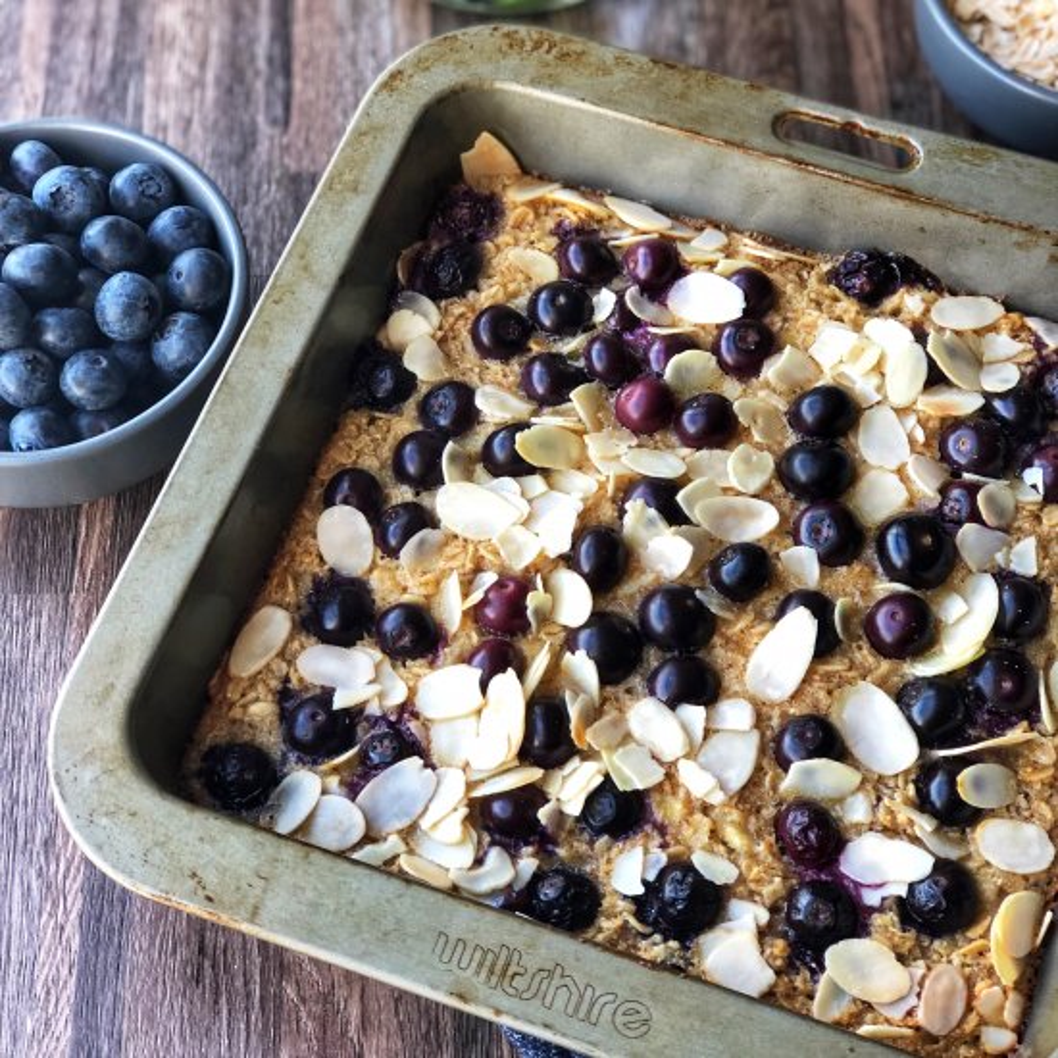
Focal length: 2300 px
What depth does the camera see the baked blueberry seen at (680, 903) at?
Roughly 453 millimeters from the viewpoint.

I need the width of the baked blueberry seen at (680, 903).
About 16 millimeters.

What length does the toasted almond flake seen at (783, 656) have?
Best guess, 21 millimeters.

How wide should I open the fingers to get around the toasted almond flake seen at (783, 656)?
About 11 millimeters, judging by the image.

